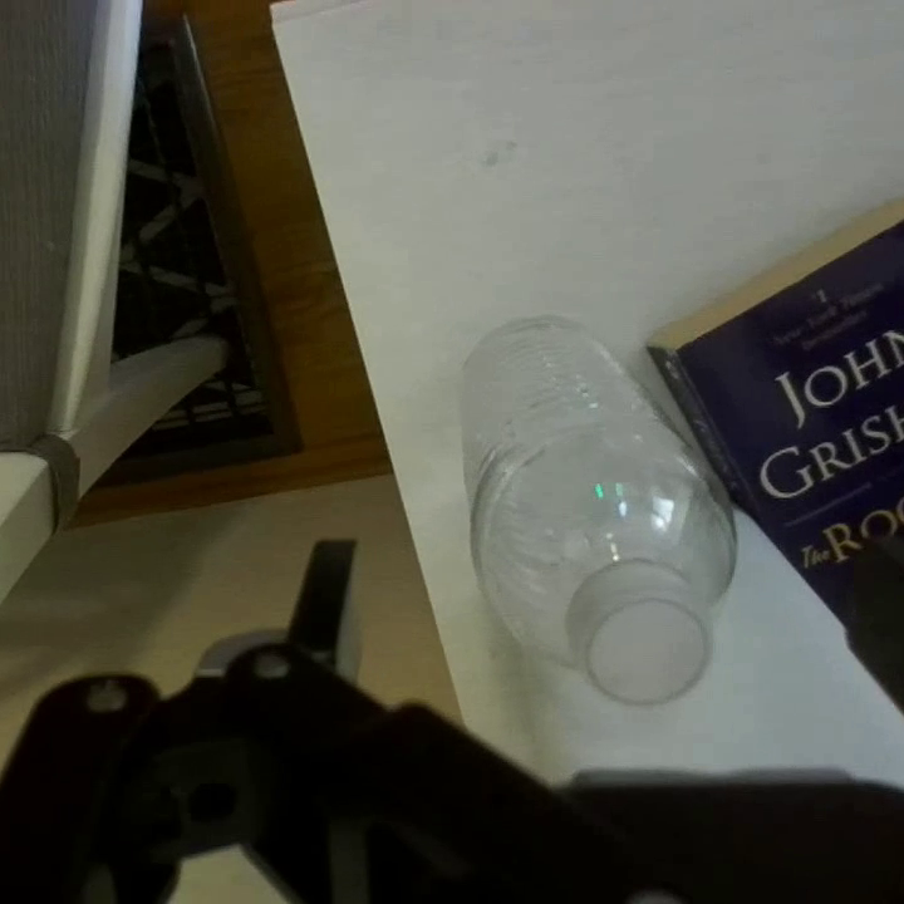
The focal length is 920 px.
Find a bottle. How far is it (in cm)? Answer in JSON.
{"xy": [602, 512], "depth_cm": 20.2}
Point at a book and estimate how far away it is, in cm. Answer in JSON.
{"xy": [836, 374], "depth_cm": 33.4}
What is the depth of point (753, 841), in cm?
8.7
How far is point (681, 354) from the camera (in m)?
0.34
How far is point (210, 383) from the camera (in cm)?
106.5
